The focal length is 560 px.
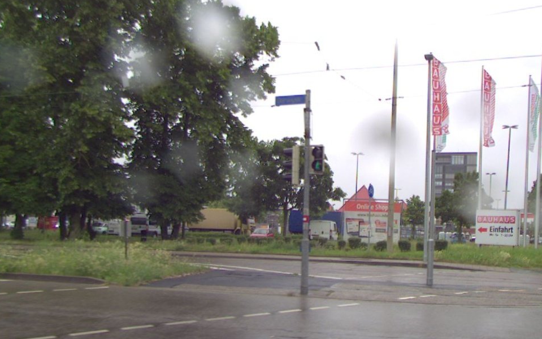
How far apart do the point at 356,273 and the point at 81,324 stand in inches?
442

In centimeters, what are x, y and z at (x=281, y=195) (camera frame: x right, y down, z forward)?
(84, 206, 4484)

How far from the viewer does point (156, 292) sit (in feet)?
38.0

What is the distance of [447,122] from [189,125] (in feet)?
62.3

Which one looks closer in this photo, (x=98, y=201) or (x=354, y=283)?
(x=354, y=283)

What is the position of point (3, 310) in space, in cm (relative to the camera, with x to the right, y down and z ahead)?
(-442, 225, 926)

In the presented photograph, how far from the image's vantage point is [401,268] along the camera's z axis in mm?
19767

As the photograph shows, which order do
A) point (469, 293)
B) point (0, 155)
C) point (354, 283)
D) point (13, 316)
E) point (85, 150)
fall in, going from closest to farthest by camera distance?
point (13, 316), point (469, 293), point (354, 283), point (85, 150), point (0, 155)

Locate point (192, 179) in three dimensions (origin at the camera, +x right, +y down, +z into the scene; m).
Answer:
(-5.77, 0.77, 41.95)

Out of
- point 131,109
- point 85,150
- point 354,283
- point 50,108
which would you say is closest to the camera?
point 354,283

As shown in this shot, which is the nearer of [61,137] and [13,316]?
[13,316]

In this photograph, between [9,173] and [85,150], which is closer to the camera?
[85,150]

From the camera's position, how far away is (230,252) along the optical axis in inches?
1056

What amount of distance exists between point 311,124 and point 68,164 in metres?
26.5

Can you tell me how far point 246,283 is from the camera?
1359 centimetres

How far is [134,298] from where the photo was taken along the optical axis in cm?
1082

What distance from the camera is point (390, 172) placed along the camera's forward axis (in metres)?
26.8

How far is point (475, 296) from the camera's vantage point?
11.5 meters

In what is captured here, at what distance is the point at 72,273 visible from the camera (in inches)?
545

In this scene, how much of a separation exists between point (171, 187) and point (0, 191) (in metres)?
10.8

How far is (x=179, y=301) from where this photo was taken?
10453 millimetres

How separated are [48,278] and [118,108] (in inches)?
960

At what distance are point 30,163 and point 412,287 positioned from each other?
30800 mm
